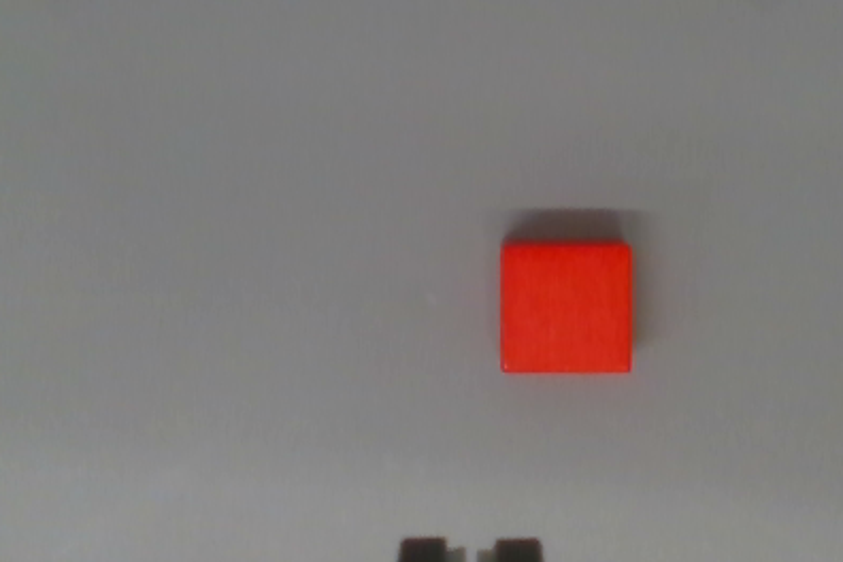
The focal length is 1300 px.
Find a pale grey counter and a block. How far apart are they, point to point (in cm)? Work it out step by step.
Pale grey counter: pixel (169, 150), depth ≈ 45.8 cm
Block: pixel (567, 307), depth ≈ 43.8 cm
Gap in the image plane ≈ 14.9 cm
Depth gap = 45.8 − 43.8 = 2.0 cm
Distance = √(gap in the image plane² + depth gap²) = √(14.9² + 2.0²) = 15.0 cm
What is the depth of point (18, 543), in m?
0.465
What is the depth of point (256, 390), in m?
0.461
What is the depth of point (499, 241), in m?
0.458
